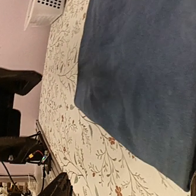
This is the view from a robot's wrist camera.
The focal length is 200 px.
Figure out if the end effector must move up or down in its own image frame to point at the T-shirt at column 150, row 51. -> up
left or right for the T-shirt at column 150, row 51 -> right
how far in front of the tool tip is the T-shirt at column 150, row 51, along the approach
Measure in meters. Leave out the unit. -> 0.117
